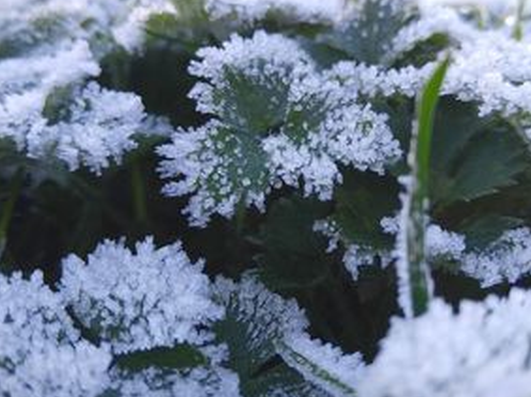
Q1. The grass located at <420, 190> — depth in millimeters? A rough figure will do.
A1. Approximately 164 mm.

